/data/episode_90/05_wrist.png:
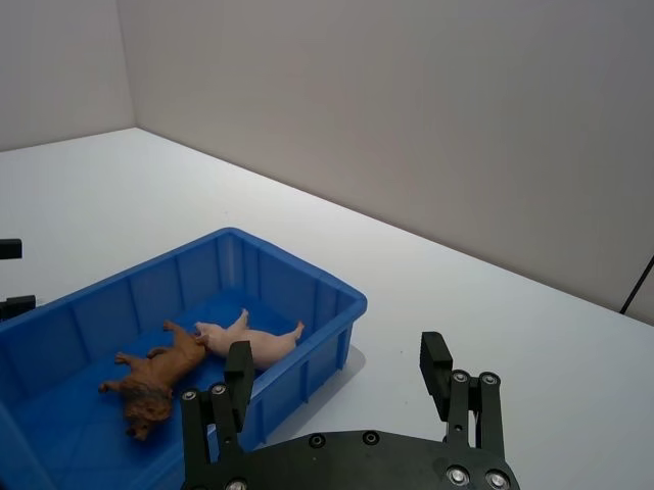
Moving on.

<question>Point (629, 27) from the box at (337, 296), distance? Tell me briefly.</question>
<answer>About 36.3 cm, straight-line.</answer>
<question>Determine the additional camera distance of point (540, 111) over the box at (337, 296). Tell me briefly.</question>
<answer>8.2 cm, approximately.</answer>
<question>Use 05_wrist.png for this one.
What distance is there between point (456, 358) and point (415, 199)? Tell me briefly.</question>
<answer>roughly 25.4 cm</answer>
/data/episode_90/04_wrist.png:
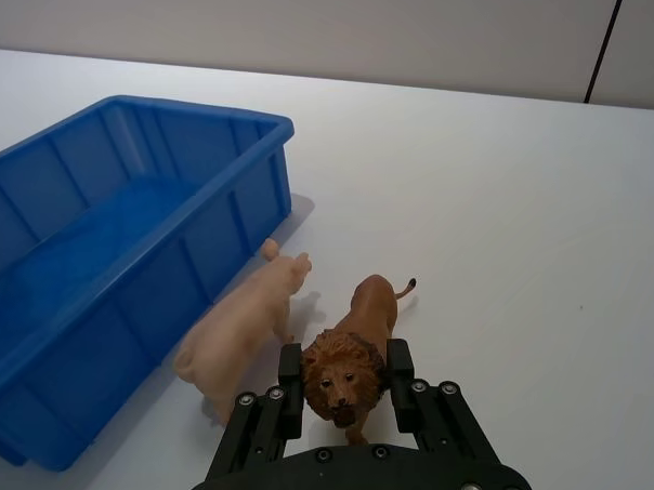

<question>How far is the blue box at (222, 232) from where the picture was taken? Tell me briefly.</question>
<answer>About 26.2 cm.</answer>
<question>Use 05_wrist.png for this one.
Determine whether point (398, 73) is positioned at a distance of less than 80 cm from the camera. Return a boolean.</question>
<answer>true</answer>
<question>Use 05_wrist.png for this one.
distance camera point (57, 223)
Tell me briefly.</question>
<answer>About 54.9 cm.</answer>
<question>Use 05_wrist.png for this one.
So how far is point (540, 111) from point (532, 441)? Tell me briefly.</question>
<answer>Somewhere around 33.2 cm.</answer>
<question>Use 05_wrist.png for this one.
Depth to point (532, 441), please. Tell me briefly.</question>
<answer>Roughly 31.5 cm from the viewpoint.</answer>
